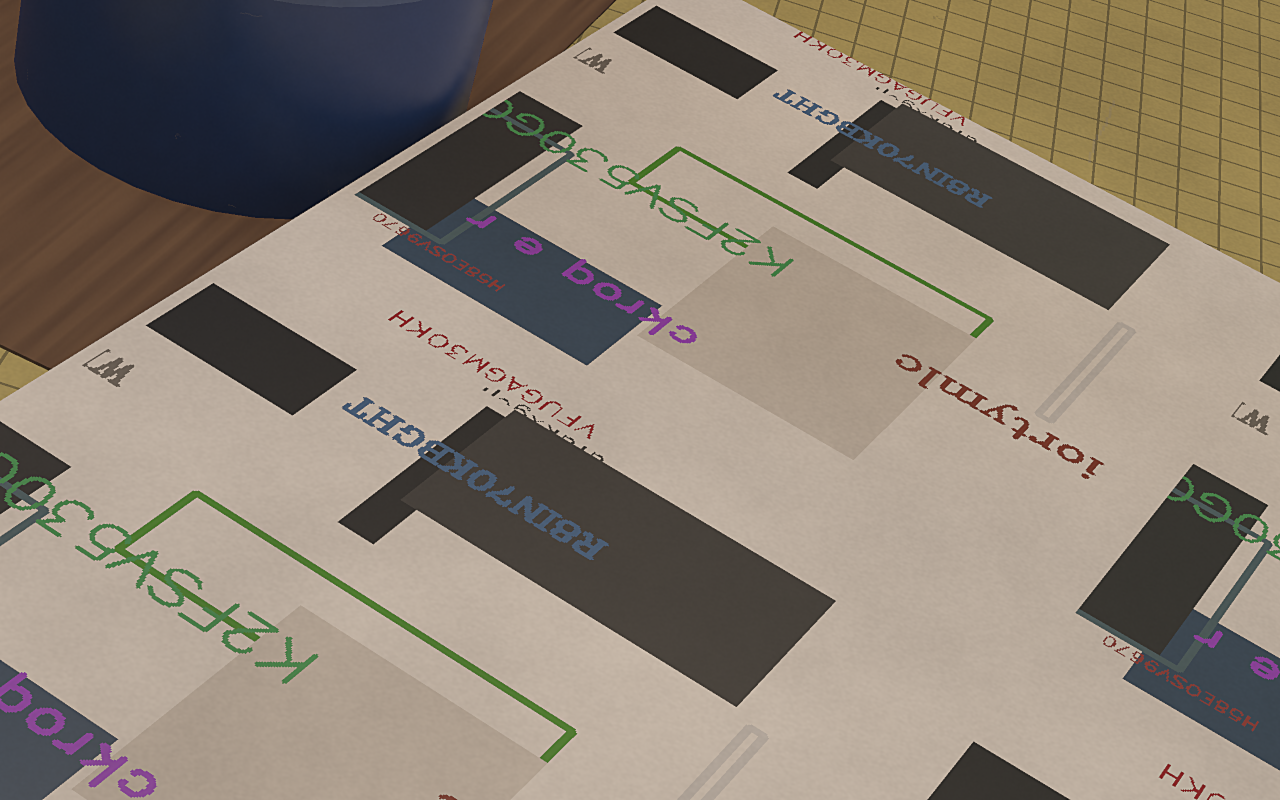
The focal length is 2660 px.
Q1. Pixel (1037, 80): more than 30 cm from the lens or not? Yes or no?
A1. yes

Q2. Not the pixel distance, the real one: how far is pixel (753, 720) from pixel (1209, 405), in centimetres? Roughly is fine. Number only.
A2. 12

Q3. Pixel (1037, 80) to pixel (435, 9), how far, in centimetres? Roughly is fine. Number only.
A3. 16

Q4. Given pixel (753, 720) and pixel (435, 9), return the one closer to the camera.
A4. pixel (753, 720)

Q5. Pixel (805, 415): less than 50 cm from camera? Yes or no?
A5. yes

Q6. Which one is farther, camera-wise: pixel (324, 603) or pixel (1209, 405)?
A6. pixel (1209, 405)

